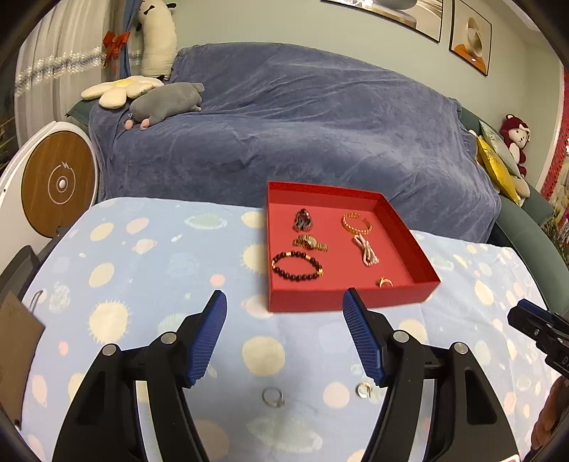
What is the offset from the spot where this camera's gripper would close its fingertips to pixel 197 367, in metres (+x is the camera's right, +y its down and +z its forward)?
(-0.034, 0.015, -0.061)

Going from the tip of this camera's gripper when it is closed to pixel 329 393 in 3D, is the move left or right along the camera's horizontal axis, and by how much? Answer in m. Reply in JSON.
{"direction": "right", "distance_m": 0.045}

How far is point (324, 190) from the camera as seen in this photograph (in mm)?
412

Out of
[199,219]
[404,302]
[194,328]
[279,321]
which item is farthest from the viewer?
[199,219]

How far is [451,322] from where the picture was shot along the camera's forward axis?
255 millimetres

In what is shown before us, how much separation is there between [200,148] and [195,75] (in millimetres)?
773

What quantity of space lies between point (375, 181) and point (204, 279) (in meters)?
0.750

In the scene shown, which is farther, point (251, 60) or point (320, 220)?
point (251, 60)

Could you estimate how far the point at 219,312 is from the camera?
0.352 ft

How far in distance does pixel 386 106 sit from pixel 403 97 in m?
0.206

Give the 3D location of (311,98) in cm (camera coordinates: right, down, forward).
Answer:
(13.5, -73.5, 97.9)

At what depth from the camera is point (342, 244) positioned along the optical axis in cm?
36.1

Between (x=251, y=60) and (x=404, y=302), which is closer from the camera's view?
(x=404, y=302)

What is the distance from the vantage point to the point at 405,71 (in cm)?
106.0

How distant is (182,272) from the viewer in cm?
27.3

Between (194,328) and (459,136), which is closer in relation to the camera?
(194,328)

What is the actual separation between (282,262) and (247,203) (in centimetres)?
59.6

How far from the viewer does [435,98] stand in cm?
105.0

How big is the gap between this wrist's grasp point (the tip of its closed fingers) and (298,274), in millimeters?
170

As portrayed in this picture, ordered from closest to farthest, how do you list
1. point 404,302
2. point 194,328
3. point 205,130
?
point 194,328 → point 404,302 → point 205,130

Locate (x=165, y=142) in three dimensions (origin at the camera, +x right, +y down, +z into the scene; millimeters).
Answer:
(-488, -391, 739)

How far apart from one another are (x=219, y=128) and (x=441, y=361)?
0.930 m

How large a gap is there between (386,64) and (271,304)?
1683mm

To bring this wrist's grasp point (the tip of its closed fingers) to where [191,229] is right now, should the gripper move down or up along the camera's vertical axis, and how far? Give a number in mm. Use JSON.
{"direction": "up", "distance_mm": 50}

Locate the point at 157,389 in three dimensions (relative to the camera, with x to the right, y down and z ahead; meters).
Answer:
(-0.039, 0.046, 0.047)

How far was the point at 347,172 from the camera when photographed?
78.8 centimetres

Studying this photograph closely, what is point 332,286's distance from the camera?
0.292 m
